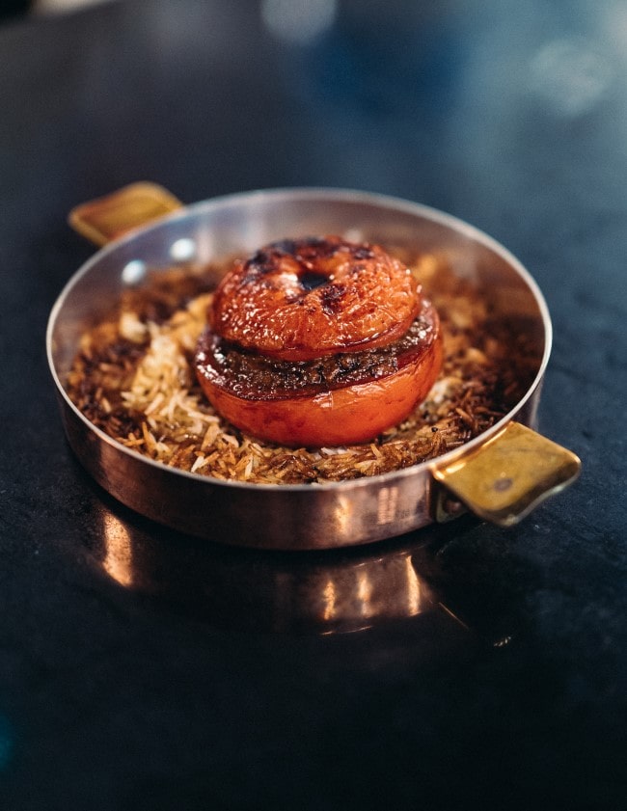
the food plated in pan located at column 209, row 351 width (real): 5.9 inches
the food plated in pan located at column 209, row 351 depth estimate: 15.9 inches
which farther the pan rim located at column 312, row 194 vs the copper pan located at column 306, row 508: the pan rim
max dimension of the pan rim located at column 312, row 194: 7.0 inches
